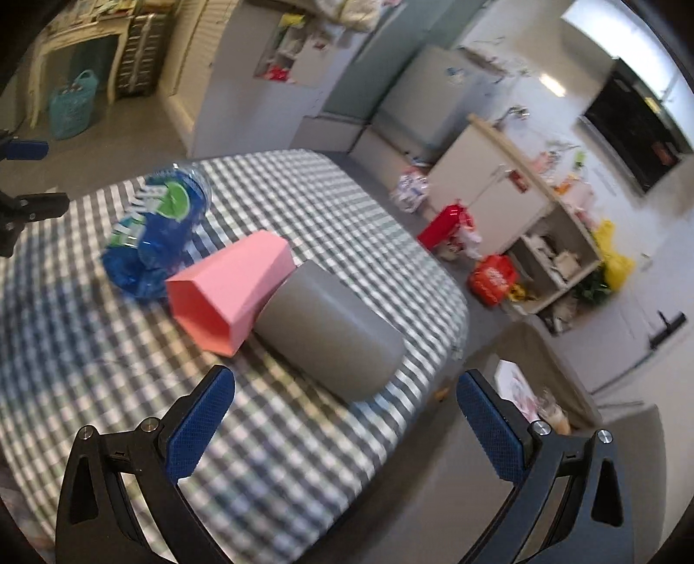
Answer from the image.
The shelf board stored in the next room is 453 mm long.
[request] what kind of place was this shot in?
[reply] It's an indoor living space with a kitchen-style counter in the background.
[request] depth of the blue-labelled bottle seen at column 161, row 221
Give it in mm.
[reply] Around 160 mm
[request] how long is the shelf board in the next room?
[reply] 453 mm
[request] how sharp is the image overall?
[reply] a bit soft and blurry
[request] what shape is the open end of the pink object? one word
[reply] hexagonal
